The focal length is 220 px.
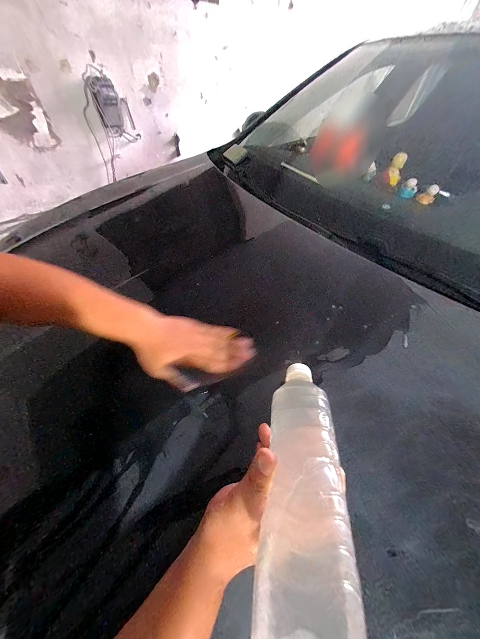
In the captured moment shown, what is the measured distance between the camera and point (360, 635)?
4.34 inches

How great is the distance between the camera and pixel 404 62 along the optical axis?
1.19 metres

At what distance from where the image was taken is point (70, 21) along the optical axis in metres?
1.05

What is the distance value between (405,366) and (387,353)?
0.03 m

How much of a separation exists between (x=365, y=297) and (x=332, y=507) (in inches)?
14.08

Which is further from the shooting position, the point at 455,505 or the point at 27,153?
the point at 27,153

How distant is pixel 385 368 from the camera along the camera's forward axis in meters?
0.32

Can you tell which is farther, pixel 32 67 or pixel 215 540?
pixel 32 67

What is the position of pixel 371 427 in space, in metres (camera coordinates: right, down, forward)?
(0.169, 0.140, 0.280)

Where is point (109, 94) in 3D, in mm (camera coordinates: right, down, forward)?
(-793, -1366, 1312)

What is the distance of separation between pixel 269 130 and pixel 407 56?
3.004 feet

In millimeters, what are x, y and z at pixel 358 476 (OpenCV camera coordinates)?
(139, 184, 254)

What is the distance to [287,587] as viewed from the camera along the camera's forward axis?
128 millimetres

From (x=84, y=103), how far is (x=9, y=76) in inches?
12.44

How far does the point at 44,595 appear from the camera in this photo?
240 millimetres

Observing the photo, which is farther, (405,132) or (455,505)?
(405,132)

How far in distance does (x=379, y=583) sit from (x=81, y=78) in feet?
7.13

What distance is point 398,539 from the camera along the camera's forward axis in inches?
8.85

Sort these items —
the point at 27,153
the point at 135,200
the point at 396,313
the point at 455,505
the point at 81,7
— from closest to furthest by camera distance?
the point at 455,505
the point at 396,313
the point at 135,200
the point at 81,7
the point at 27,153

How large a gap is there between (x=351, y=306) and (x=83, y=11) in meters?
1.84

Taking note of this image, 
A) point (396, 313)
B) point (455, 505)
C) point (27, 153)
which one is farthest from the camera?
point (27, 153)

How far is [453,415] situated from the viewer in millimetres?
285

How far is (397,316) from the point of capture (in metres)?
0.38
